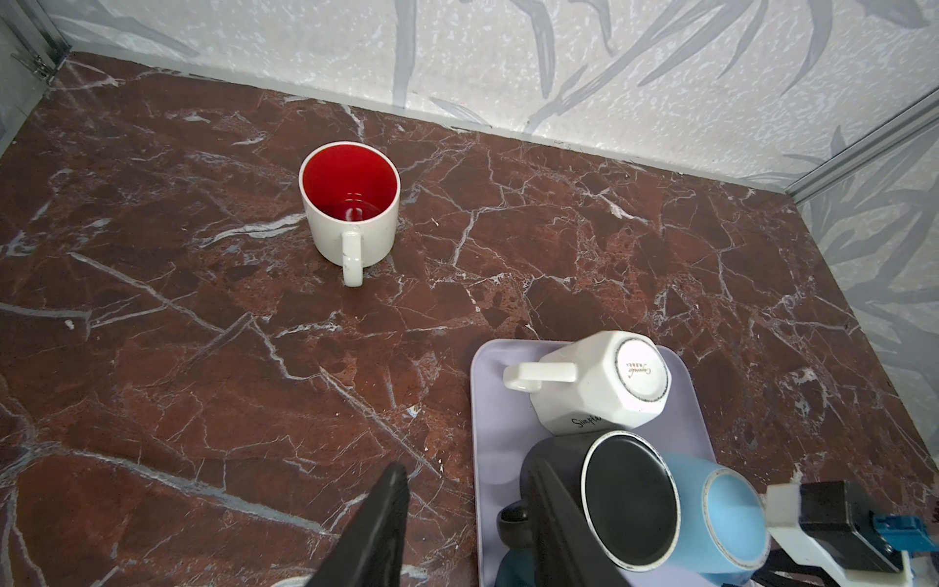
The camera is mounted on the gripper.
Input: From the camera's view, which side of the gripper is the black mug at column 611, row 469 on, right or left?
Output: Right.
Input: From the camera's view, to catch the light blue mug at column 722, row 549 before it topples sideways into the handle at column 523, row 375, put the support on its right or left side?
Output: Left.
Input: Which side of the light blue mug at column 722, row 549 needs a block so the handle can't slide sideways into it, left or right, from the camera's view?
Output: Left.
